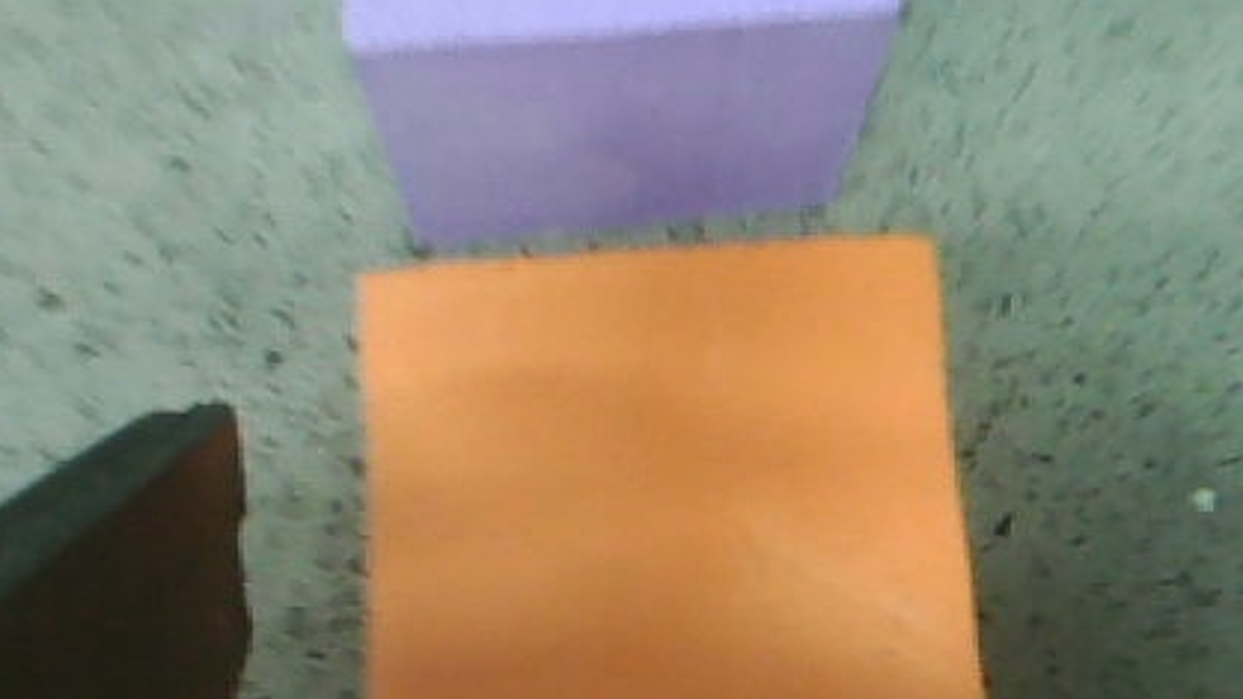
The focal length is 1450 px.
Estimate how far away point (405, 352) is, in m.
0.145
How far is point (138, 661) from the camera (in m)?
0.083
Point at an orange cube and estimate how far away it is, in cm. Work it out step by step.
Position in the image: (673, 670)
Opposite edges: (370, 609), (966, 570)
Size in pixels = √((966 - 370)² + (609 - 570)²) = 597 px
True size ≈ 5.6 cm
Distance from the camera = focal length × true size / size in pixels = 1450 × 5.6 / 597 = 13.6 cm
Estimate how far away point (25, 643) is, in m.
0.073
